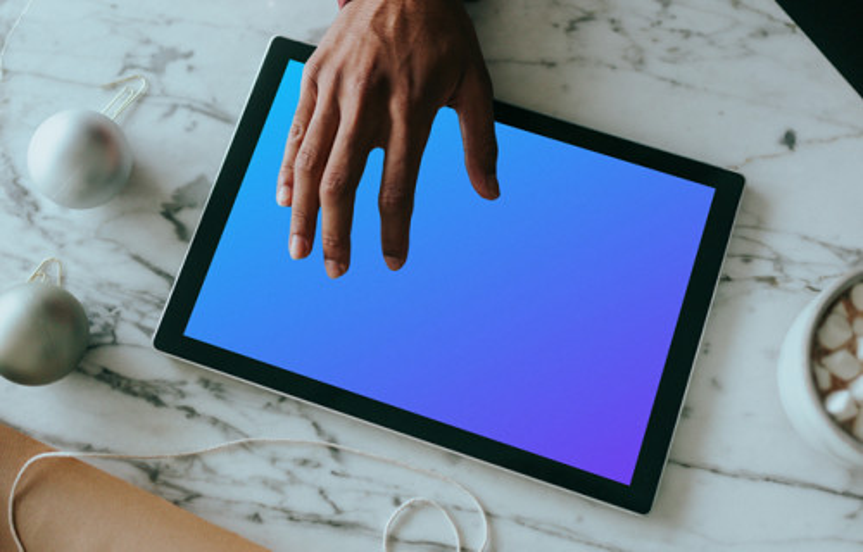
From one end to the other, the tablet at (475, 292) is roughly 0.30m.
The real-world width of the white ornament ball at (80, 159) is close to 0.06m.
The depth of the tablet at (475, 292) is 0.69m.
